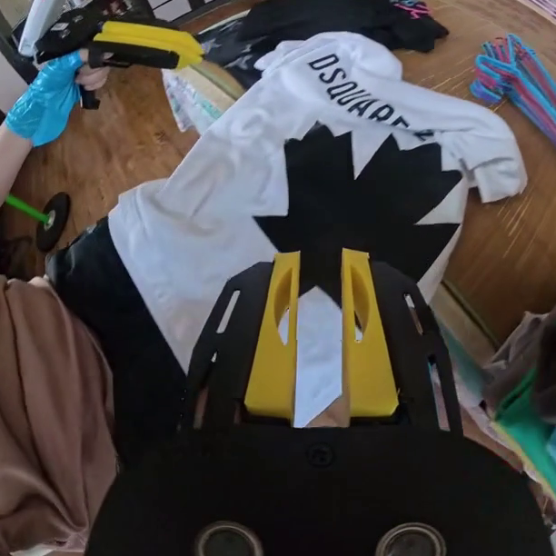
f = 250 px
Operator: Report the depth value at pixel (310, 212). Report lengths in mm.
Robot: 347 mm
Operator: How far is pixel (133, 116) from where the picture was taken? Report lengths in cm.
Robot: 145.4 cm
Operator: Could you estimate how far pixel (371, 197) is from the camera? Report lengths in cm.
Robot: 33.8 cm
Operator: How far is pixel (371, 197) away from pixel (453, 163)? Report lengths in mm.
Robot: 149 mm
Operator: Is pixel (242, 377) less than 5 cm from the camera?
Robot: nope
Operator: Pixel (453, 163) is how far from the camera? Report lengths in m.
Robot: 0.300 m
